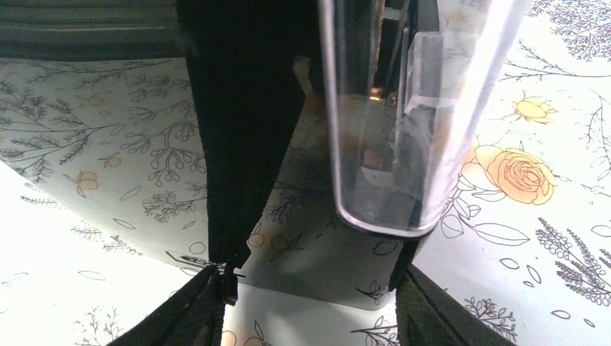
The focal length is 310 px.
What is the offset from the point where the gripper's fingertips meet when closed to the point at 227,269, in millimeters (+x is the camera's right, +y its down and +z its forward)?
(-27, -4, 3)

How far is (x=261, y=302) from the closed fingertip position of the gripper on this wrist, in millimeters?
24

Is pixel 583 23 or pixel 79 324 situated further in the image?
pixel 583 23

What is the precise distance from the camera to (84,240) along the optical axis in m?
0.116

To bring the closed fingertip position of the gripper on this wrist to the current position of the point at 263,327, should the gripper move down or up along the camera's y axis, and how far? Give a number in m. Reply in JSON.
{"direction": "down", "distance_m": 0.017}

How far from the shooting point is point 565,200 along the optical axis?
0.125 m

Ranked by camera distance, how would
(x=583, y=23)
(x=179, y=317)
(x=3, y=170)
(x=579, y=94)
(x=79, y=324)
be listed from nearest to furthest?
(x=179, y=317)
(x=79, y=324)
(x=3, y=170)
(x=579, y=94)
(x=583, y=23)

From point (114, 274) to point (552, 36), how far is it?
9.52 inches

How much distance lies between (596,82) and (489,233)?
10.9cm

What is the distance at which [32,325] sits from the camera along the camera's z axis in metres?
0.103

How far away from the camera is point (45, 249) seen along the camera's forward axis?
0.115 metres

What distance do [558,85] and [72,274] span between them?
230 millimetres

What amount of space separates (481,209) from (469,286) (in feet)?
0.104

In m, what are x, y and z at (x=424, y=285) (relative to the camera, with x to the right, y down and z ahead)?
(0.029, 0.027, 0.077)

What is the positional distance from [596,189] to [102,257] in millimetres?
198

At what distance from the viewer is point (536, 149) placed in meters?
0.136

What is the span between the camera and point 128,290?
0.355 feet

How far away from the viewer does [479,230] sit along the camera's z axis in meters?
0.119

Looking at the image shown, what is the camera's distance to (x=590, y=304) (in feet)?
0.352

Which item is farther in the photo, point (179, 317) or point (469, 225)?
point (469, 225)

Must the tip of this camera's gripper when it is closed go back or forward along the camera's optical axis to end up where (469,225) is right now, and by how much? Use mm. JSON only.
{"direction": "forward", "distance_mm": 25}

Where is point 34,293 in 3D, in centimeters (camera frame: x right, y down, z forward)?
(-9.6, 4.1, 10.8)

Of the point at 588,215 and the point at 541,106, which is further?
the point at 541,106

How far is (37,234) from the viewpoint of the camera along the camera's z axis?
0.117m

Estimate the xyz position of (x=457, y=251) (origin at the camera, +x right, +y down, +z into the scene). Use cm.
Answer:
(5.6, 2.8, 11.6)

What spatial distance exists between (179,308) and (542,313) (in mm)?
118

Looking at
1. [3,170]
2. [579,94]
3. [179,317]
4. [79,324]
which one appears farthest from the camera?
[579,94]
